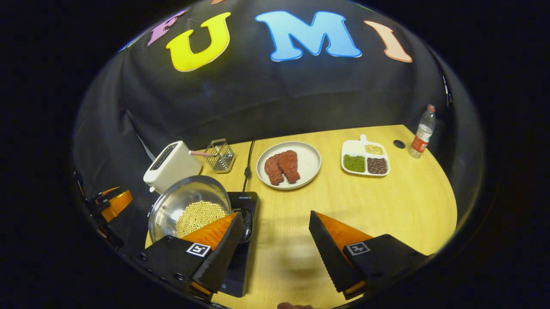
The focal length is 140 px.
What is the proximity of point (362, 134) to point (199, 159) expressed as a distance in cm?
76.1

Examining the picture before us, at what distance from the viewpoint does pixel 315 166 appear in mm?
405

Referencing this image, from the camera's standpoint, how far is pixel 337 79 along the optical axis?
1.305 feet

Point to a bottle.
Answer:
(423, 131)

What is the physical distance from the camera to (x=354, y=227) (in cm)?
24.3

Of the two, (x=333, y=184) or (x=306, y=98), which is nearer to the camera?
(x=333, y=184)

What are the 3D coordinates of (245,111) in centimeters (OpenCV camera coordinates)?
(-12.4, -21.8, 52.7)

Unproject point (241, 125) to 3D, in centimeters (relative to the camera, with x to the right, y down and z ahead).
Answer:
(-15.0, -16.0, 57.6)

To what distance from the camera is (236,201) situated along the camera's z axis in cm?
31.9

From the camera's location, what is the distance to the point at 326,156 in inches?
17.51

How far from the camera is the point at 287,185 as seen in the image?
1.271ft

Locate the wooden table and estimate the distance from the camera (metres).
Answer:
(386,202), 0.254 metres

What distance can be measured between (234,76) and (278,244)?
61.9 centimetres

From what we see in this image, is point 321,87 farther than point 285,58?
Yes

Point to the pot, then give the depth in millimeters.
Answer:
(178, 202), 295 millimeters

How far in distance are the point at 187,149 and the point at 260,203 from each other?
36.2 cm

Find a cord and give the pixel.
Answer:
[248,169]

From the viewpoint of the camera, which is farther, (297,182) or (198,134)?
(198,134)

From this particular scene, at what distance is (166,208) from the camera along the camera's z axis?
0.268 m

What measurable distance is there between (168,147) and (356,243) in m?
0.635

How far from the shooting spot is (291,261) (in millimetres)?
220

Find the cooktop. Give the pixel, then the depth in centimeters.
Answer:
[247, 202], 31.5 centimeters
